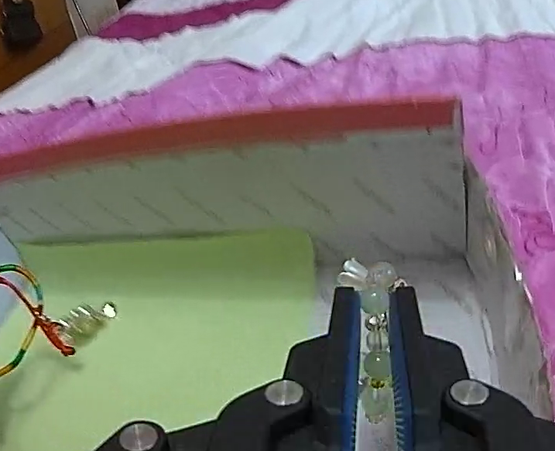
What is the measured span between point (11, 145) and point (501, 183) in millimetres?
511

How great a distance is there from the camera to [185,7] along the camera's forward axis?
0.90 meters

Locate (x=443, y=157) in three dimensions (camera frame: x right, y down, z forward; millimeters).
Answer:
(56, -23, 155)

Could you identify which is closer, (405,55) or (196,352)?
(196,352)

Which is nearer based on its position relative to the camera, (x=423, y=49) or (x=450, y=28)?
(x=423, y=49)

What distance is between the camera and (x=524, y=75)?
29.6 cm

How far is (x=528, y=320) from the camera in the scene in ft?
0.37

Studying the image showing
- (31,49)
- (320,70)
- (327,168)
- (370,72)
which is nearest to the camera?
(327,168)

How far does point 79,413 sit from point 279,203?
0.13m

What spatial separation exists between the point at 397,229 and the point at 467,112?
0.419ft

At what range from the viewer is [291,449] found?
0.07m

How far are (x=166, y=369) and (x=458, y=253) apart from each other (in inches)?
5.36

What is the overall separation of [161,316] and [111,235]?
2.06 inches

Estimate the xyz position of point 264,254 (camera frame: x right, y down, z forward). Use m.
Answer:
(-0.006, 0.013, 0.216)

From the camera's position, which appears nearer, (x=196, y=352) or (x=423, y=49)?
(x=196, y=352)

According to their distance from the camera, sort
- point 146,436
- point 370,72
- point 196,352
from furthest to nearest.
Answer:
1. point 370,72
2. point 196,352
3. point 146,436

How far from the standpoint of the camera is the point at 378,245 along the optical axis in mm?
202

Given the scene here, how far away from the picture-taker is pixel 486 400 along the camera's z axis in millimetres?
69

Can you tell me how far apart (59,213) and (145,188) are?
6.6cm

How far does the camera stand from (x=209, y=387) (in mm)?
186

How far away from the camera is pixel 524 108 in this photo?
261mm

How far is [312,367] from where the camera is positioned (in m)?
0.09

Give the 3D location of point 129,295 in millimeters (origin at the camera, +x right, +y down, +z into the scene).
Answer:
(-78, 37, 238)
